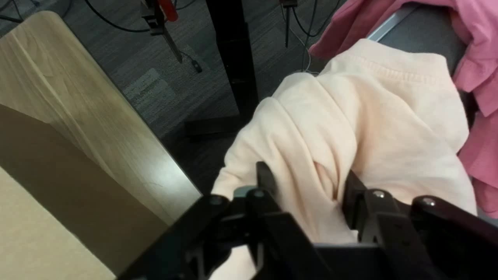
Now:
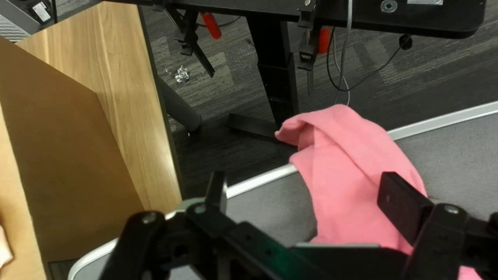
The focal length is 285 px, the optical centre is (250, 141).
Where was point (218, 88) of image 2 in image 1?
[161, 103]
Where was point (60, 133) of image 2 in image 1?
[42, 157]
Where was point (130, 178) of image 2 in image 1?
[131, 195]
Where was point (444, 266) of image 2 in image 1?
on the gripper
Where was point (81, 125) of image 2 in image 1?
[57, 151]
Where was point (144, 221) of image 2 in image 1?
on the gripper
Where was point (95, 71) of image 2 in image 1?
[38, 101]
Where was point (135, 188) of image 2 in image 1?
[142, 204]
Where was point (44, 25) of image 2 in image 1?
out of view
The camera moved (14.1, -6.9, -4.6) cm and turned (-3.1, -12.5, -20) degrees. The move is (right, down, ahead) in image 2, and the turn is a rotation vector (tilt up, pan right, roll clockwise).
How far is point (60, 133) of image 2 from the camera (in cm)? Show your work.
Same point in image 1: (42, 157)
Lens distortion: small
Corrected for the turn = (42, 157) rotated by (3.1, 12.5, 20) degrees = (132, 87)
Parallax in x = 132 − 60 = 72 px
Pixels from centre = 132 − 250 = -118 px
Depth = (focal length × move right − pixels from centre × move ahead) ÷ parallax = (285 × 14.1 − (-118) × (-4.6)) ÷ 72 = (4018.5 − 542.8) ÷ 72 = 3475.7 ÷ 72 = 48.3 cm
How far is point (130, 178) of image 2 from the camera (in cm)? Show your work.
Same point in image 1: (131, 195)
Lens distortion: small
Corrected for the turn = (131, 195) rotated by (3.1, 12.5, 20) degrees = (191, 146)
Parallax in x = 191 − 130 = 61 px
Pixels from centre = 191 − 250 = -59 px
Depth = (focal length × move right − pixels from centre × move ahead) ÷ parallax = (285 × 14.1 − (-59) × (-4.6)) ÷ 61 = (4018.5 − 271.4) ÷ 61 = 3747.1 ÷ 61 = 61.4 cm
